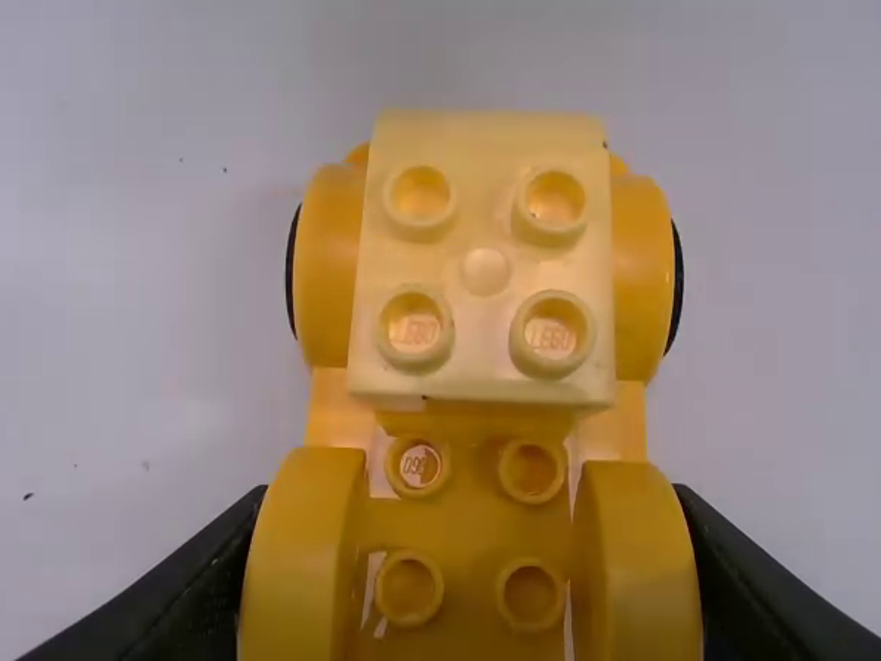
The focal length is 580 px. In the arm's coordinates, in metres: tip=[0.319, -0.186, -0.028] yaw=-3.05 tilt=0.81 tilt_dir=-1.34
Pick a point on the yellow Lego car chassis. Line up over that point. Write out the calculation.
Yellow Lego car chassis: pixel (471, 541)
Spot straight below the gripper: (468, 520)
Error right in the picture ≈ 0.004 m
Error up in the picture ≈ -0.002 m
Picture right, in the arm's axes = (cos(yaw), sin(yaw)) = (cos(-3.05), sin(-3.05)) = (-0.996, -0.091)
Picture up, in the arm's axes = (-sin(yaw), cos(yaw)) = (0.091, -0.996)
Move = error right × picture right + error up × picture up = 0.004 × (-0.996, -0.091) + (-0.002) × (0.091, -0.996) = (-0.004, 0.002) m
Goal = tip + move = (0.319, -0.186) + (-0.004, 0.002) = (0.315, -0.184) m
Distance to move = √((-0.004)² + 0.002²) = 0.004 m
Already lined up (within 0.02 m)? 0.004 < 0.02, so yes
